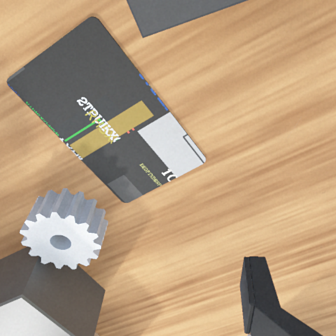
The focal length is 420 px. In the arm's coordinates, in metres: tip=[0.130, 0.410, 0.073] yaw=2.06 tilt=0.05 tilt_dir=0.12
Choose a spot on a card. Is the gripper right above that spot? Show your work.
Card: at (106, 112)
Where the gripper would land: (125, 143)
Error right in the image ≈ -0.008 m
Error up in the image ≈ 0.018 m
Image right, in the arm's axes = (cos(yaw), sin(yaw)) = (cos(2.06), sin(2.06)) = (-0.470, 0.883)
Image up, in the arm's axes = (-sin(yaw), cos(yaw)) = (-0.883, -0.470)
Move = error right · image right + error up · image up = -0.008 · (-0.470, 0.883) + 0.018 · (-0.883, -0.470) = (-0.012, -0.016) m
Goal = tip + move = (0.130, 0.410) + (-0.012, -0.016) = (0.118, 0.394) m
Distance to move = √((-0.012)² + (-0.016)²) = 0.02000 m
Lined up (within 0.02 m)? 0.02000 ≥ 0.02, so no
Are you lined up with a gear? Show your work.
Gear: at (66, 222)
Where the gripper would land: (125, 143)
Error right in the image ≈ -0.030 m
Error up in the image ≈ -0.036 m
Image right, in the arm's axes = (cos(yaw), sin(yaw)) = (cos(2.06), sin(2.06)) = (-0.470, 0.883)
Image up, in the arm's axes = (-sin(yaw), cos(yaw)) = (-0.883, -0.470)
Move = error right · image right + error up · image up = -0.030 · (-0.470, 0.883) + (-0.036) · (-0.883, -0.470) = (0.046, -0.010) m
Goal = tip + move = (0.130, 0.410) + (0.046, -0.010) = (0.176, 0.400) m
Distance to move = √(0.046² + (-0.010)²) = 0.047 m
Lined up (within 0.02 m)? 0.047 ≥ 0.02, so no
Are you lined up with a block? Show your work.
Block: at (33, 299)
Where the gripper would land: (125, 143)
Error right in the image ≈ -0.046 m
Error up in the image ≈ -0.073 m
Image right, in the arm's axes = (cos(yaw), sin(yaw)) = (cos(2.06), sin(2.06)) = (-0.470, 0.883)
Image up, in the arm's axes = (-sin(yaw), cos(yaw)) = (-0.883, -0.470)
Move = error right · image right + error up · image up = -0.046 · (-0.470, 0.883) + (-0.073) · (-0.883, -0.470) = (0.086, -0.006) m
Goal = tip + move = (0.130, 0.410) + (0.086, -0.006) = (0.216, 0.404) m
Distance to move = √(0.086² + (-0.006)²) = 0.086 m
Lined up (within 0.02 m)? 0.086 ≥ 0.02, so no
